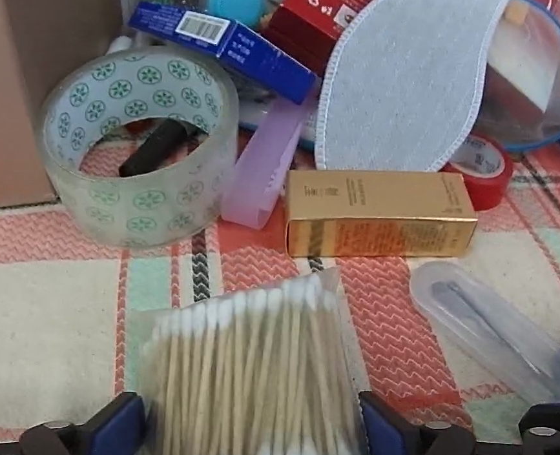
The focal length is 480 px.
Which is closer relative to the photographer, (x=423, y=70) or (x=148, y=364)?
(x=148, y=364)

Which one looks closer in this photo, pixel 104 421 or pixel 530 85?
pixel 104 421

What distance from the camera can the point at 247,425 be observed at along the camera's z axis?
4.88 inches

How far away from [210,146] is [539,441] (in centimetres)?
15.4

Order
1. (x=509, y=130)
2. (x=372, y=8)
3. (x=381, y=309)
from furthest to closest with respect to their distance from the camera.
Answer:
(x=509, y=130) > (x=372, y=8) > (x=381, y=309)

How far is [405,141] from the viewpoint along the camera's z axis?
227 millimetres

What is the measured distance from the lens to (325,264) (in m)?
0.204

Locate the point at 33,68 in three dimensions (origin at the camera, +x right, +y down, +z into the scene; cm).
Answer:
(-10.7, -7.4, 18.6)

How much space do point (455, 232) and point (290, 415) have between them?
0.115m

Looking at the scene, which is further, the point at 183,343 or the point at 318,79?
the point at 318,79

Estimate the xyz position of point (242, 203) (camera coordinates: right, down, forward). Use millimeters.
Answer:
(-16, -10, 208)

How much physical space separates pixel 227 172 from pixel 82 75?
0.283ft

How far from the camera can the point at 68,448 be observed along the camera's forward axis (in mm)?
87

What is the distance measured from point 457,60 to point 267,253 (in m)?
0.136

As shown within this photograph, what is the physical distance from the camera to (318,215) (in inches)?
7.62

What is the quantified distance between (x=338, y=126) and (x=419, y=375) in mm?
122

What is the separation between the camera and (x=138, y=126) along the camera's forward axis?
0.874 ft

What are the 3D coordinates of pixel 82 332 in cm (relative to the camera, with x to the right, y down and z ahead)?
(-7.6, 3.9, 17.2)

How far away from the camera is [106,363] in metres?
0.164

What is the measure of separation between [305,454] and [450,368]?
81mm

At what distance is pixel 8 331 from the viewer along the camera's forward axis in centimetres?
16.8

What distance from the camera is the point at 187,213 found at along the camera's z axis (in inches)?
7.92

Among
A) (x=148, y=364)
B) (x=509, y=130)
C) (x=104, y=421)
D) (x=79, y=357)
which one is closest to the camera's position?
(x=104, y=421)
